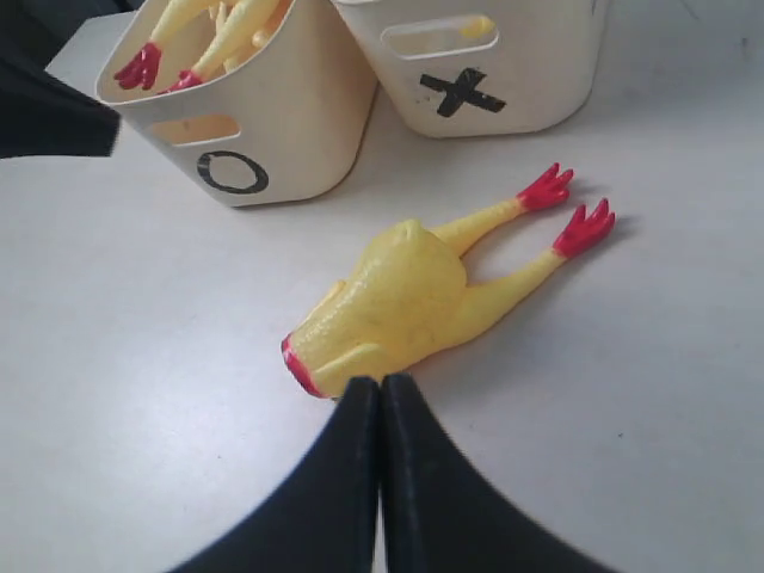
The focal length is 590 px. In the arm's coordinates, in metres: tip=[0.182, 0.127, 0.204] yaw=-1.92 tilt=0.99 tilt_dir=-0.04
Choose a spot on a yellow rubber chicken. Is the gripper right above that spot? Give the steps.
Yellow rubber chicken: at (407, 305)
Going straight down, the gripper lands at: (559, 548)
Gap right in the picture: about -0.061 m
Gap up in the picture: about 0.128 m
Picture right, in the arm's axes = (cos(yaw), sin(yaw)) = (cos(-1.92), sin(-1.92)) = (-0.342, -0.940)
Picture up, in the arm's axes = (-sin(yaw), cos(yaw)) = (0.940, -0.342)
Move = gap right * picture right + gap up * picture up = -0.061 * (-0.342, -0.940) + 0.128 * (0.940, -0.342) = (0.141, 0.014) m
Target = tip + move = (0.182, 0.127) + (0.141, 0.014) = (0.323, 0.141) m
Distance to move = sqrt(0.141^2 + 0.014^2) = 0.142 m
Lined up (within 0.02 m)? 0.142 >= 0.02, so no
